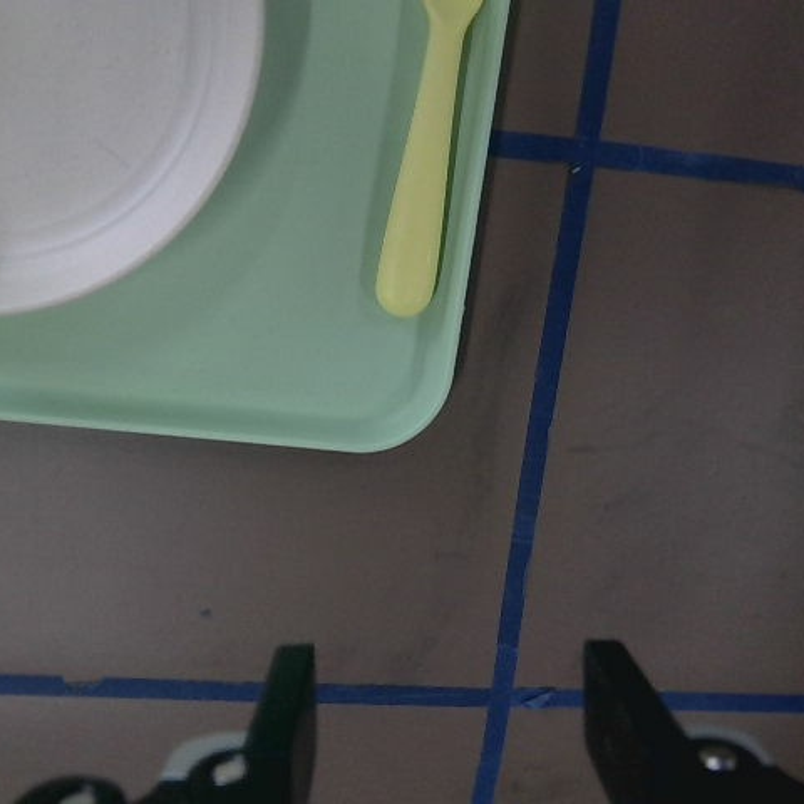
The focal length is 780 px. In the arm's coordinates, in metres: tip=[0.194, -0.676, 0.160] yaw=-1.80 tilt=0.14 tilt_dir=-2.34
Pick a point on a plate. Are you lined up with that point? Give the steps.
Plate: pixel (94, 116)
Spot straight below the gripper: (377, 481)
Offset right in the image ≈ -0.095 m
Offset up in the image ≈ 0.139 m
Image right, in the arm's axes = (cos(yaw), sin(yaw)) = (cos(-1.80), sin(-1.80)) = (-0.227, -0.974)
Image up, in the arm's axes = (-sin(yaw), cos(yaw)) = (0.974, -0.227)
Move = offset right × image right + offset up × image up = -0.095 × (-0.227, -0.974) + 0.139 × (0.974, -0.227) = (0.157, 0.061) m
Target = tip + move = (0.194, -0.676) + (0.157, 0.061) = (0.351, -0.615) m
Length of the move = √(0.157² + 0.061²) = 0.168 m
Lined up (within 0.02 m)? 0.168 ≥ 0.02, so no
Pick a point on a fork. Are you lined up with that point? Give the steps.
Fork: pixel (407, 258)
Spot straight below the gripper: (377, 481)
Offset right in the image ≈ 0.012 m
Offset up in the image ≈ 0.088 m
Image right, in the arm's axes = (cos(yaw), sin(yaw)) = (cos(-1.80), sin(-1.80)) = (-0.227, -0.974)
Image up, in the arm's axes = (-sin(yaw), cos(yaw)) = (0.974, -0.227)
Move = offset right × image right + offset up × image up = 0.012 × (-0.227, -0.974) + 0.088 × (0.974, -0.227) = (0.083, -0.032) m
Target = tip + move = (0.194, -0.676) + (0.083, -0.032) = (0.277, -0.708) m
Length of the move = √(0.083² + (-0.032)²) = 0.089 m
Lined up (within 0.02 m)? 0.089 ≥ 0.02, so no
